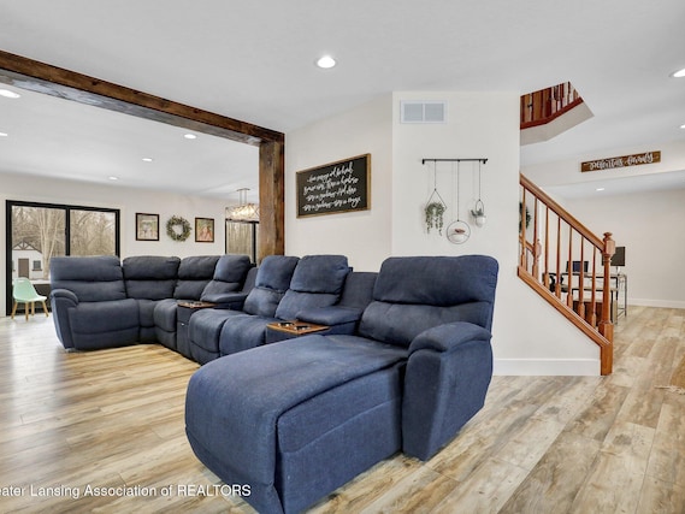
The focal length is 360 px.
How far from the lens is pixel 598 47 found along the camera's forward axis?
2663mm

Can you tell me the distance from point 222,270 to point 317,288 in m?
1.74

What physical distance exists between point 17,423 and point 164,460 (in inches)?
45.4

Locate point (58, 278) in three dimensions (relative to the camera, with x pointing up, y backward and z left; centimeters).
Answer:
(-26, -410, 339)

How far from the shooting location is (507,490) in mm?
1634

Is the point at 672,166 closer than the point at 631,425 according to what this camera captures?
No

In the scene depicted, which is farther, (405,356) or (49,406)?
(49,406)

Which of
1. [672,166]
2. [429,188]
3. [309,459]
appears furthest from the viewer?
[672,166]

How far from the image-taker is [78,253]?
22.2 feet

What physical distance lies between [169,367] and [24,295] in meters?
4.25

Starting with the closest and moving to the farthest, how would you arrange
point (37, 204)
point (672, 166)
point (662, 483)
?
point (662, 483) → point (672, 166) → point (37, 204)

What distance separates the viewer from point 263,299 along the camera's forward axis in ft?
11.4

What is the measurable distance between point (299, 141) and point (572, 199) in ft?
20.9

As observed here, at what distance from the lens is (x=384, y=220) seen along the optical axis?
3366mm

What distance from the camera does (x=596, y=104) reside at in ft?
12.3

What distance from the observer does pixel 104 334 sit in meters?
3.87

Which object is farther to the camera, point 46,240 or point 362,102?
point 46,240

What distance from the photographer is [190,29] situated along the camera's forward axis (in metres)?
2.31

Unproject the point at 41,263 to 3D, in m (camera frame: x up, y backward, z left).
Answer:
(-0.11, -6.44, 5.66)

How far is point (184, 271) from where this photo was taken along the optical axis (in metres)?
4.72

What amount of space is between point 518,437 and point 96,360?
3701 mm

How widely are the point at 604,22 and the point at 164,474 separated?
11.9ft

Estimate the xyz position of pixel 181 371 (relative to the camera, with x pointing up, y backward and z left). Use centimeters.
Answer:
(-103, -316, 146)
